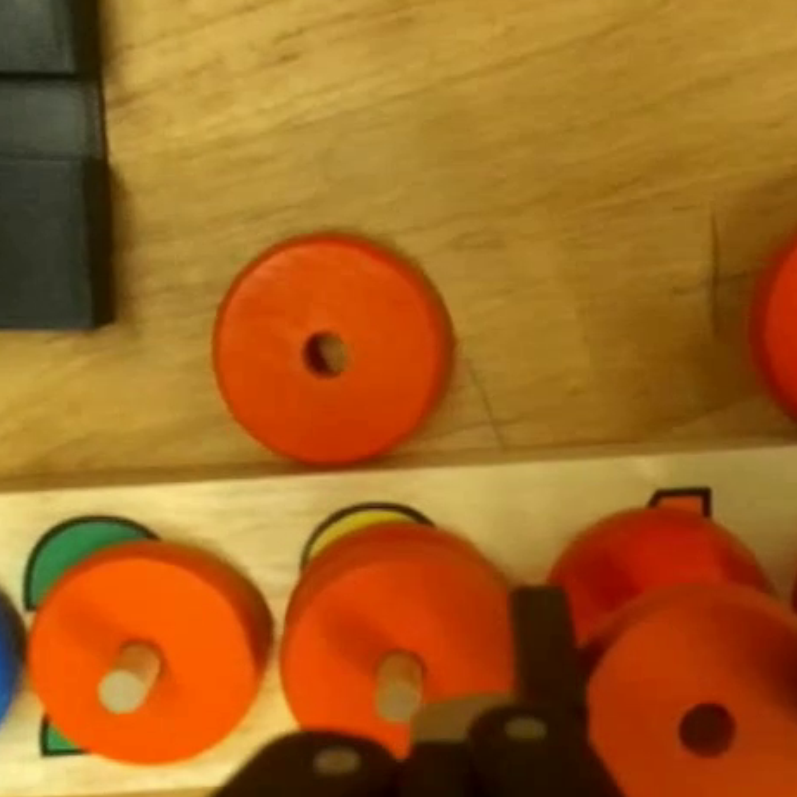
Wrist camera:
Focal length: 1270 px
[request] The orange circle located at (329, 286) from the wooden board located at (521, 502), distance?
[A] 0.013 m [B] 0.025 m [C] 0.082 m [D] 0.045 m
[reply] [D] 0.045 m
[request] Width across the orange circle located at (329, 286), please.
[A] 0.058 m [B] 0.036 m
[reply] [B] 0.036 m
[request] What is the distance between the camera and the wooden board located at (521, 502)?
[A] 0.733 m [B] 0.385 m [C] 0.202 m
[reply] [C] 0.202 m
